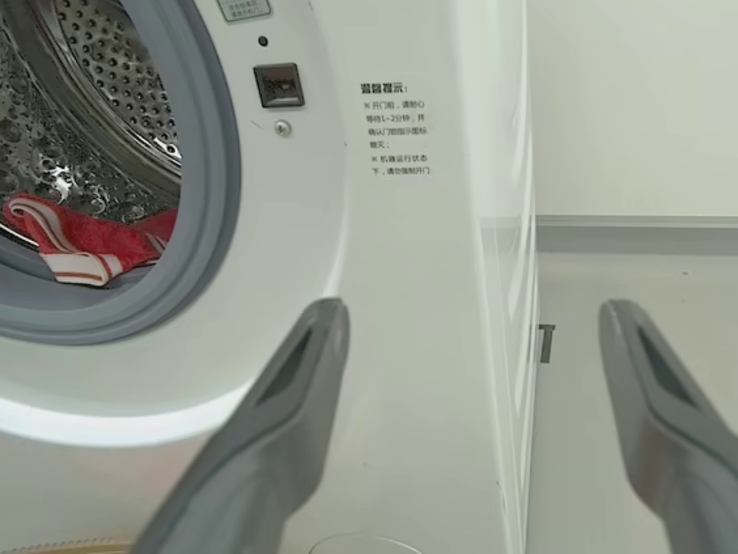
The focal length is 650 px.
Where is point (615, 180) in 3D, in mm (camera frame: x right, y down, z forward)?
(359, -143, 915)

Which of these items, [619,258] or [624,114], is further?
[619,258]

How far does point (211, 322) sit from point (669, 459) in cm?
36.9

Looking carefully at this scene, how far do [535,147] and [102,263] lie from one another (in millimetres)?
633

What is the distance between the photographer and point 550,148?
0.919 meters

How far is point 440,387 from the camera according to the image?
37.8cm

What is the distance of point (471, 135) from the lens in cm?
30.1

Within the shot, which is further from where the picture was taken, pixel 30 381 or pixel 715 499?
pixel 30 381

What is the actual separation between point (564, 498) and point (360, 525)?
0.265 meters

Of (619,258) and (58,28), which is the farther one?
(619,258)

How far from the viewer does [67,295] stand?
1.531 ft

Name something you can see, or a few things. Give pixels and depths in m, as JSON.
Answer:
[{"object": "machine", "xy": [467, 326], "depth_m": 0.350}]

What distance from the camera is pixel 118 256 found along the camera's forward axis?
0.512m

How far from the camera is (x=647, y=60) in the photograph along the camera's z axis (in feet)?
2.691

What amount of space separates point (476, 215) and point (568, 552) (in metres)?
0.410

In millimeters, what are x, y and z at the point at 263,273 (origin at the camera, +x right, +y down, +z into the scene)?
(-62, -2, 389)

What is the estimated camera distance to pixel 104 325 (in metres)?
0.439

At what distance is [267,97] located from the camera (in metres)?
0.331
